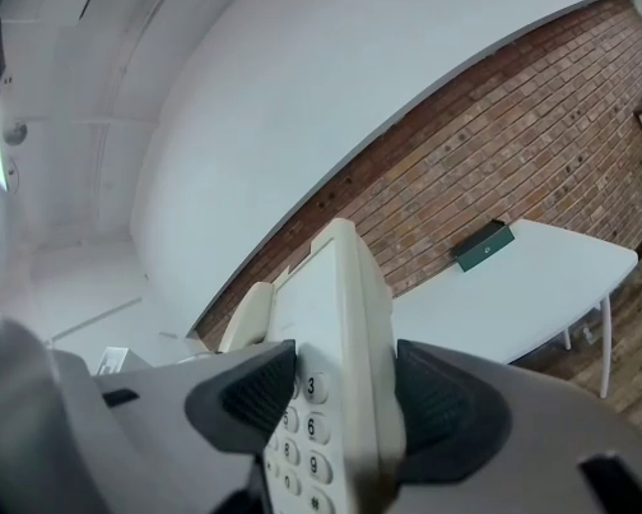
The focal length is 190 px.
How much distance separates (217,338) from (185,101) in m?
2.24

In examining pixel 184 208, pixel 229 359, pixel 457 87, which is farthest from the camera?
pixel 184 208

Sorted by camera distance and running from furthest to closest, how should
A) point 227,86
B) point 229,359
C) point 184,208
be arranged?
point 184,208, point 227,86, point 229,359

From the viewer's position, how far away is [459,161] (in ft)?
2.17

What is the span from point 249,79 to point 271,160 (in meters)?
0.55

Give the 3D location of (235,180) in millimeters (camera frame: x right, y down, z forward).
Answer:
(-502, -435, 1031)

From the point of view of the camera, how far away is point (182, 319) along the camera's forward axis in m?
1.91

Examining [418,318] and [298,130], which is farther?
[298,130]

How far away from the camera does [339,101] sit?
68.3 centimetres

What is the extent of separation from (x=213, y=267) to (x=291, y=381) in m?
1.45

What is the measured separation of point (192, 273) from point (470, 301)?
1855 mm

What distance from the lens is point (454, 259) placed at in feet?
2.56

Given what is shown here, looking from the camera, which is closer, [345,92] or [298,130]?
[345,92]

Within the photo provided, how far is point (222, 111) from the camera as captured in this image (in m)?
0.96

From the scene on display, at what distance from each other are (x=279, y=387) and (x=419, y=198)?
2.964ft

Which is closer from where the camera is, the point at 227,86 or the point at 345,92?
the point at 345,92

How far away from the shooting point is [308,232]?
3.555 ft

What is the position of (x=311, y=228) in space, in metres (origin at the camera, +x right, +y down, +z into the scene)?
(-0.055, -0.156, 1.071)

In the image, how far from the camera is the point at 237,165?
99.7 centimetres

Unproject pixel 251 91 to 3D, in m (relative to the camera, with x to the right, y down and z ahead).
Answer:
(-0.406, -0.904, 0.842)

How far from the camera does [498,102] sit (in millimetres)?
494

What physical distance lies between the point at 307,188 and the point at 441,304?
0.76 metres

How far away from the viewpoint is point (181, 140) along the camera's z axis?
3.874 feet
